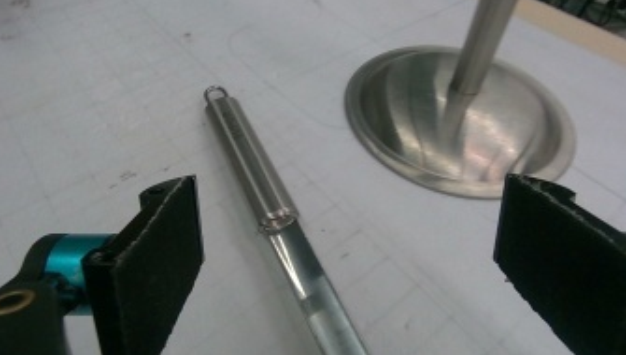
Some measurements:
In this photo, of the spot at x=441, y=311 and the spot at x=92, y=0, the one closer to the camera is the spot at x=441, y=311.
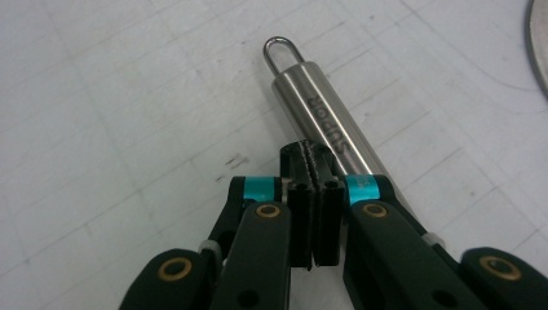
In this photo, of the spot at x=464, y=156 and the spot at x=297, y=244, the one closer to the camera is the spot at x=297, y=244.
